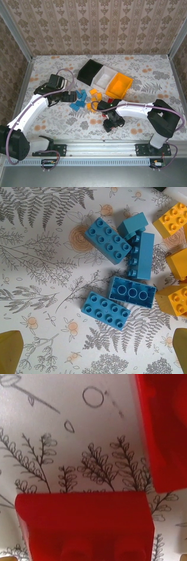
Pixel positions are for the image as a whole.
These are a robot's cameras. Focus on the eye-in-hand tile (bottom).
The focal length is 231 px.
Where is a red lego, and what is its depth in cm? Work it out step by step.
Pixel: (86, 540)
Opposite edges: (28, 547), (152, 544)
Span in the image = √((152 - 28)² + (547 - 544)²) = 124 px
Real span ≈ 4.1 cm
Distance = focal length × real span / span in the image = 231 × 4.1 / 124 = 7.6 cm
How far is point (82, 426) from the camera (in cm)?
7.2
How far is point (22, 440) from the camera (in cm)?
7.5
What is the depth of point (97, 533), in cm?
7.1
